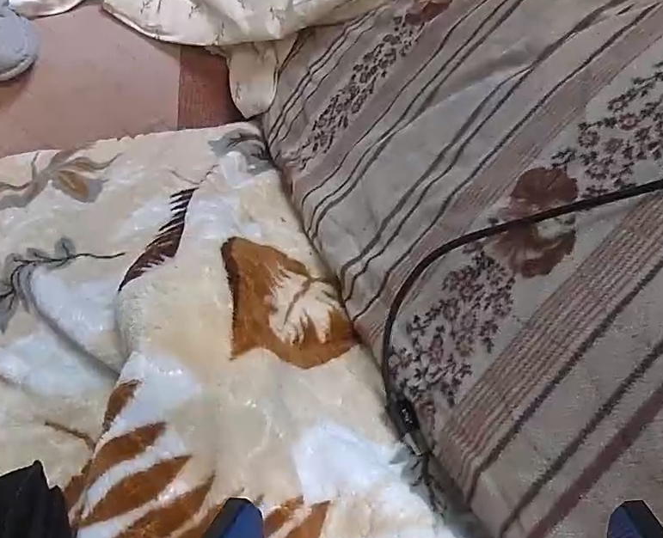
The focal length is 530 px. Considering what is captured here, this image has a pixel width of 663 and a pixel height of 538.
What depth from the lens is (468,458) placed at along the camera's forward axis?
0.198 m

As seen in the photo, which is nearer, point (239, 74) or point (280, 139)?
point (280, 139)

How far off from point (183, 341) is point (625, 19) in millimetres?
280

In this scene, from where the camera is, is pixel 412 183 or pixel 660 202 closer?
pixel 660 202

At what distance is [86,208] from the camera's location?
411mm

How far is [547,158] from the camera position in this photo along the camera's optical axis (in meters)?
0.234

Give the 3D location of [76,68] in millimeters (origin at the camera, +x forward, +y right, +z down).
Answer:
(531, -300, -239)

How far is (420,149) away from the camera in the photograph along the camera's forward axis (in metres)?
0.323

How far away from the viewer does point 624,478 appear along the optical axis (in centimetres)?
13.6

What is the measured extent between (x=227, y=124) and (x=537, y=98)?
1.465 feet

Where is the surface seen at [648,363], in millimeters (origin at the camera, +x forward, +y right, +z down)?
(147, 102, 28)

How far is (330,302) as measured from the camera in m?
0.328

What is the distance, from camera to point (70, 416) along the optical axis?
0.757 feet

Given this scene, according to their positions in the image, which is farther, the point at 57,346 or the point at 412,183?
the point at 412,183

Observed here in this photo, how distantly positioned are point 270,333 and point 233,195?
0.622ft

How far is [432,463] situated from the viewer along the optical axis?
22.3 cm

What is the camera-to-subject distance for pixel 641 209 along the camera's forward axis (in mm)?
179

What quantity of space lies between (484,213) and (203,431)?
0.534 feet

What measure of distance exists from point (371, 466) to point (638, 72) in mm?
224

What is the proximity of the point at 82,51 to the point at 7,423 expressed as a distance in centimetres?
46.6

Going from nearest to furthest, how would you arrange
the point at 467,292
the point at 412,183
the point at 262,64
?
the point at 467,292, the point at 412,183, the point at 262,64

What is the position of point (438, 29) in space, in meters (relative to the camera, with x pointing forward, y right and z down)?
(0.372, 0.073, -0.187)

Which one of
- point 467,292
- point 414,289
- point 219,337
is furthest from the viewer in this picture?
point 414,289
